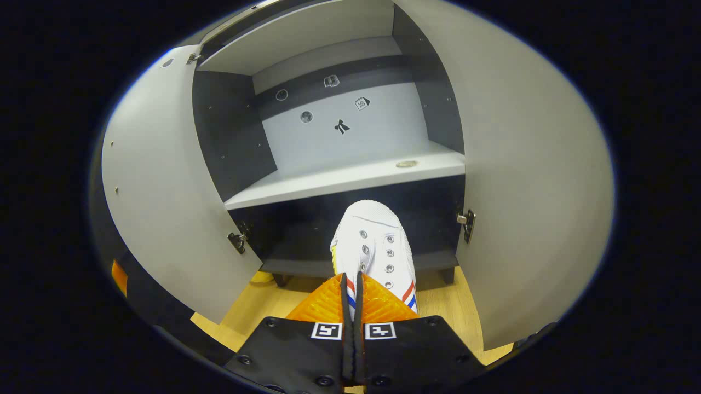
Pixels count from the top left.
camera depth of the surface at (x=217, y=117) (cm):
28
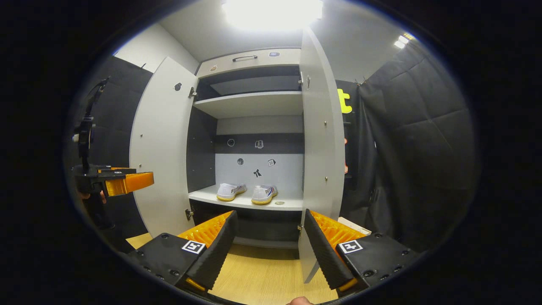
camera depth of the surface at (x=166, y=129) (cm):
35
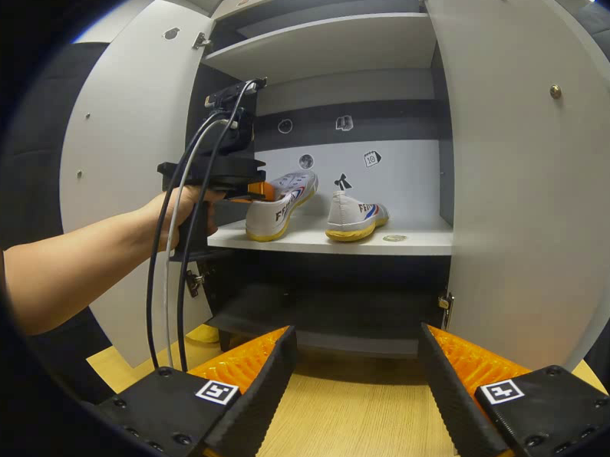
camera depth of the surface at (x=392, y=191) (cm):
55
